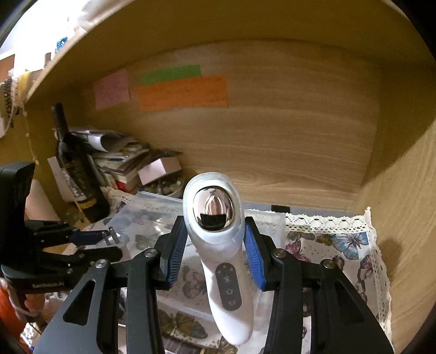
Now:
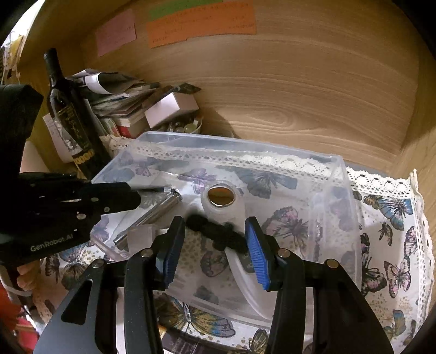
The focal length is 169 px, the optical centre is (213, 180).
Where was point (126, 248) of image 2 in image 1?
hidden
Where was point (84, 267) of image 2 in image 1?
hidden
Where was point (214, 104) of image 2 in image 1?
[194, 166]
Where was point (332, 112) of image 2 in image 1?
[290, 168]
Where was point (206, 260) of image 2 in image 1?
[186, 287]
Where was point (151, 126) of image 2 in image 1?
[143, 183]
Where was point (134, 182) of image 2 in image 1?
[130, 228]
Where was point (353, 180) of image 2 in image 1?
[307, 224]
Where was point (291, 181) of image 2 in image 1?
hidden
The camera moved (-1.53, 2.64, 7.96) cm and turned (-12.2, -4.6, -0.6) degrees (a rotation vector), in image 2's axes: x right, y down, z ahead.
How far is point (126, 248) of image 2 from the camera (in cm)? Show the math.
Match in image 1: hidden, so can't triangulate
Depth ≈ 16.2 cm
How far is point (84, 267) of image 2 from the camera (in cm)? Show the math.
Match in image 1: hidden, so can't triangulate
Depth ≈ 14.8 cm
